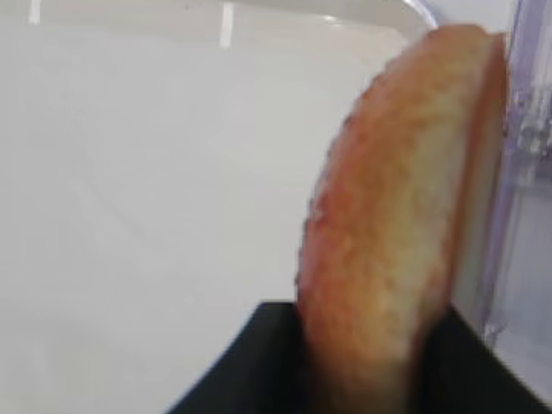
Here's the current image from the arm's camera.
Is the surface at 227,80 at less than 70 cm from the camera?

Yes.

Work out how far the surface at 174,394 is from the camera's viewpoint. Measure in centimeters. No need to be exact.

Around 30 cm.

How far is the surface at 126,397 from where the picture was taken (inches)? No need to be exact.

Around 12 in.

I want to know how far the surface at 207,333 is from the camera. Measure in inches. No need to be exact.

Around 12 in.

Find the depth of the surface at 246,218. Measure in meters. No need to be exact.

Around 0.29 m.

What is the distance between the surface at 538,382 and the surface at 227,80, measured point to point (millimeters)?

Around 164 mm.

